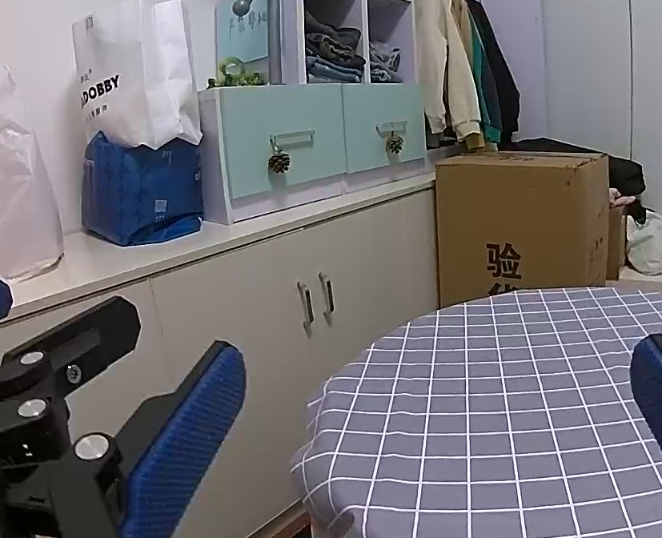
* **depth to the spot at x=378, y=247:** 1.28 m
* **the spot at x=286, y=228 distance from viewpoint:** 1.04 m
* **the spot at x=418, y=91 distance to camera:** 1.43 m
* **distance the spot at x=172, y=31 to the spot at x=418, y=91:** 0.80 m
* **the spot at x=383, y=394/the spot at x=172, y=31 farther from lens:** the spot at x=172, y=31
